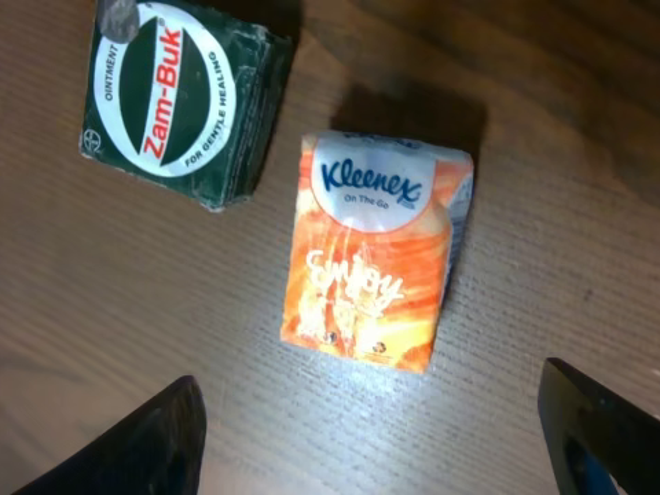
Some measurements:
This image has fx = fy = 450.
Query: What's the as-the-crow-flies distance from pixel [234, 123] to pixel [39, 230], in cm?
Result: 13.3
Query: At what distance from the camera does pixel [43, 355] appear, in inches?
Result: 9.6
